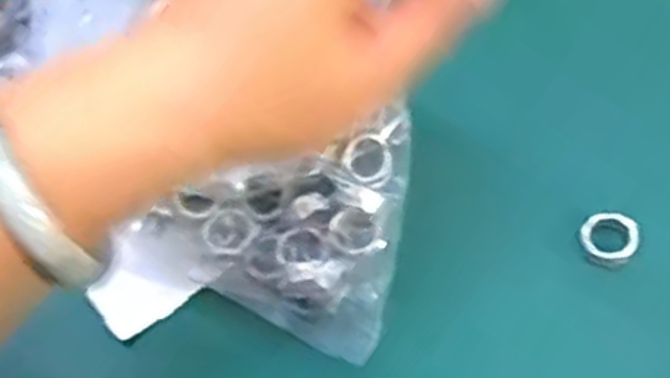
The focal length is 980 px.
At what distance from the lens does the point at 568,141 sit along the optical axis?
0.41 meters

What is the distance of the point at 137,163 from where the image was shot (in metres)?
0.27

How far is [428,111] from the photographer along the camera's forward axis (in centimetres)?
41.2

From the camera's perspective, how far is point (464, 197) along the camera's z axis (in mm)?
396

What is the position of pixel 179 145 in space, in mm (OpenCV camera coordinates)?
(-42, -12, 271)

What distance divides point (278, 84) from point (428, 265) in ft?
0.45

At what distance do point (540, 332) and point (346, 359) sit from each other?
0.244ft

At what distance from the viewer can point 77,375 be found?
1.252 ft

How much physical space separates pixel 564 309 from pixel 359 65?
0.14m

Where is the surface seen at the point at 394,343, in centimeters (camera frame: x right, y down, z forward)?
(2.3, 5.8, 36.9)

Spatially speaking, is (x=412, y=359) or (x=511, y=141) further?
(x=511, y=141)

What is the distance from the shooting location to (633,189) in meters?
0.39

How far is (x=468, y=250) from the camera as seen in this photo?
385 millimetres

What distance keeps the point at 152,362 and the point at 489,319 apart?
131 mm

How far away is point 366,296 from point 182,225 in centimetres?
7.9

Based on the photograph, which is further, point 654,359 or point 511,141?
point 511,141

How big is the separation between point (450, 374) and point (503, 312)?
1.27 inches

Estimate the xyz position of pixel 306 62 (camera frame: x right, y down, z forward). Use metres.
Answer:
(-0.008, -0.035, 0.273)

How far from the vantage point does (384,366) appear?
14.37 inches

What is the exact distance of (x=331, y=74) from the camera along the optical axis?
0.28m

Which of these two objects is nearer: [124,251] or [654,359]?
[654,359]
